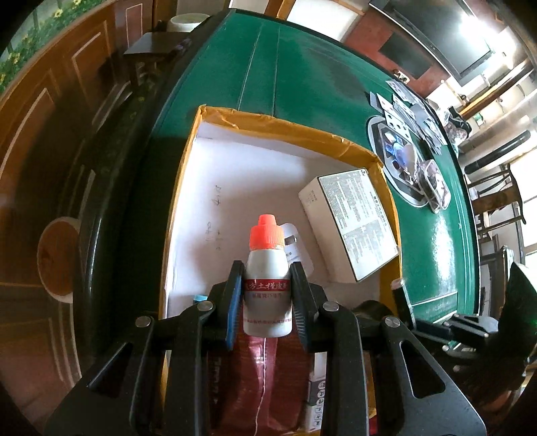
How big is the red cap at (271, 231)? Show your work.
Actual span ≈ 1.9 cm
Edge pixels: (250, 232), (283, 231)
Span in the image = sqrt((283 - 250)^2 + (232 - 231)^2) = 33 px
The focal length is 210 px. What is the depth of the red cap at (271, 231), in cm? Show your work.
Depth = focal length * actual span / span in the image = 210 * 1.9 / 33 = 12.1 cm
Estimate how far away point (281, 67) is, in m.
0.277
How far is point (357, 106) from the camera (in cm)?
30.7
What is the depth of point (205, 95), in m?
0.215
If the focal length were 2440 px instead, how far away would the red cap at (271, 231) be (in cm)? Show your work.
Depth = focal length * actual span / span in the image = 2440 * 1.9 / 33 = 140.5 cm
